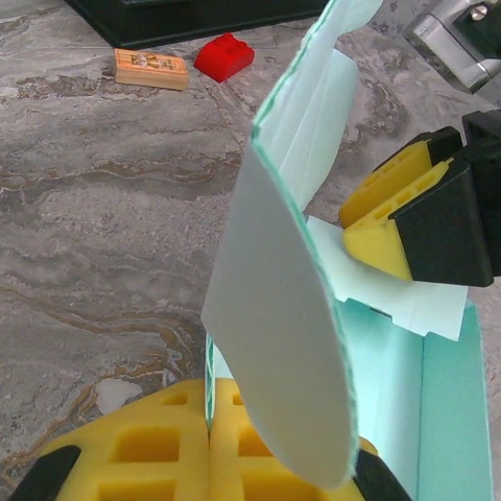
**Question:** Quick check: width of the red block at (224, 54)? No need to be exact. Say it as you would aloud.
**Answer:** thirty-nine millimetres

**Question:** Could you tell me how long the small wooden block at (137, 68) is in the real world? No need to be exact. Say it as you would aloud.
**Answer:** fifty-nine millimetres

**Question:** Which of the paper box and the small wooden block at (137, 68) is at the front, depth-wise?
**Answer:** the paper box

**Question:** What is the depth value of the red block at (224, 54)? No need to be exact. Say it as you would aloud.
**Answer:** three hundred seventy-six millimetres

